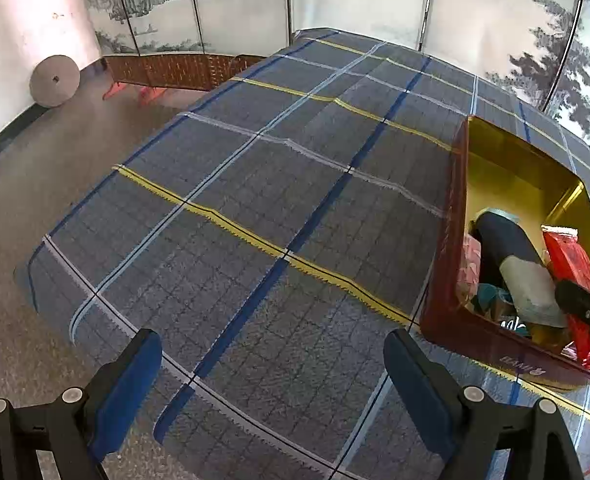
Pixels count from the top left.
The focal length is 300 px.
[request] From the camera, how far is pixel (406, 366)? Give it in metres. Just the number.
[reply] 0.087
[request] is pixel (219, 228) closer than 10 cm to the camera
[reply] nope
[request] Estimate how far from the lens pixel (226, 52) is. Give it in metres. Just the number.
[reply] 1.177
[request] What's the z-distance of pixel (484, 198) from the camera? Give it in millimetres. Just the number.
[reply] 258
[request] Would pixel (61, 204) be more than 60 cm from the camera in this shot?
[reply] yep
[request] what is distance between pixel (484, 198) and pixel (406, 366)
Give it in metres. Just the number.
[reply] 0.245
